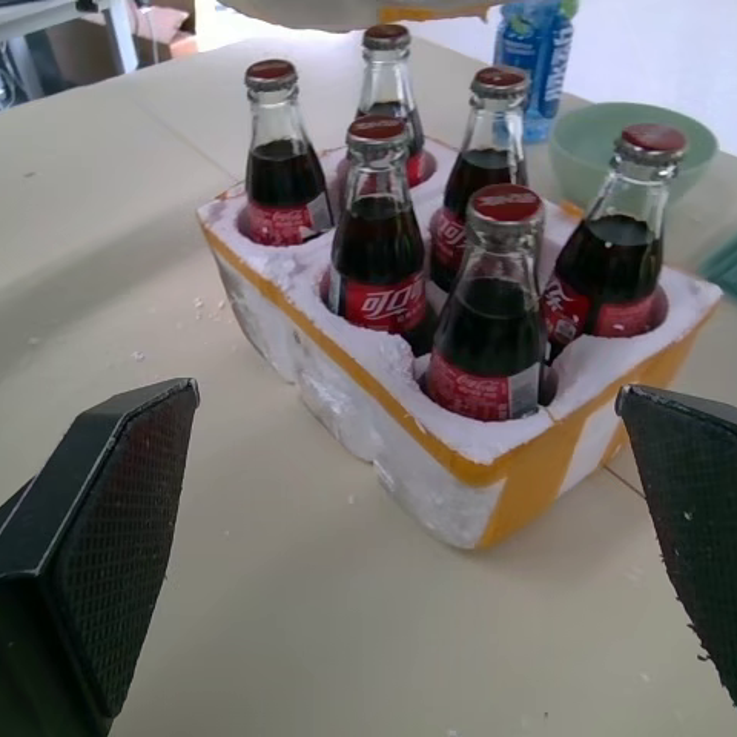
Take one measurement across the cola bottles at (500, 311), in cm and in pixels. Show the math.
Real size ≈ 9.4 cm
Opposite edges: (471, 418), (534, 193)
Size in pixels = √((534 - 471)² + (418 - 193)²) = 234 px
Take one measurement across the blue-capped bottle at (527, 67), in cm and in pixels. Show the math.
Real size ≈ 7.4 cm
Opposite edges: (493, 61), (565, 74)
Size in pixels = √((565 - 493)² + (74 - 61)²) = 73 px
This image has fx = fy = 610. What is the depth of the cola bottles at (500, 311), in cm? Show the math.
Distance = focal length · real size / size in pixels = 610 · 9.4 / 234 = 24.5 cm
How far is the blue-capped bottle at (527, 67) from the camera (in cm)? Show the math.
Distance = focal length · real size / size in pixels = 610 · 7.4 / 73 = 61.8 cm
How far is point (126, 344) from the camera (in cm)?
45.4
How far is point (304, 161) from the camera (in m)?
0.337
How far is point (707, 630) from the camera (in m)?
0.077
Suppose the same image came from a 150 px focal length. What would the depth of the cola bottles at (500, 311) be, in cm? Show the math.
Distance = focal length · real size / size in pixels = 150 · 9.4 / 234 = 6.0 cm
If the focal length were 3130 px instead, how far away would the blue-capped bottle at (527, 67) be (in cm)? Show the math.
Distance = focal length · real size / size in pixels = 3130 · 7.4 / 73 = 317.3 cm
